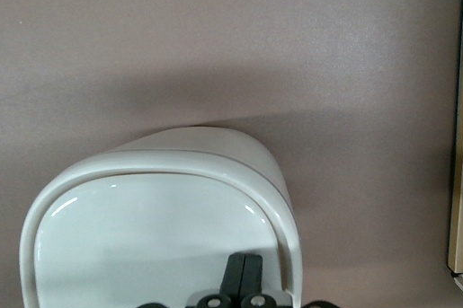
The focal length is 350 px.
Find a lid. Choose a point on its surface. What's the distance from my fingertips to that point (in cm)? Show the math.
Where the fingertips would meet: at (248, 265), depth ≈ 15.5 cm
Lid: at (119, 241), depth ≈ 15.4 cm
Forward = object depth - fingertip depth = 15.4 - 15.5 = -0.1 cm
Right of the fingertips ≈ -5.8 cm
Down from the fingertips ≈ -1.1 cm
Distance = √(forward² + right² + down²) = √((-0.1)² + (-5.8)² + (-1.1)²) = 5.9 cm
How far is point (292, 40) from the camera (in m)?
0.267
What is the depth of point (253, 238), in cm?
15.4
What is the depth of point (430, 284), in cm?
31.2
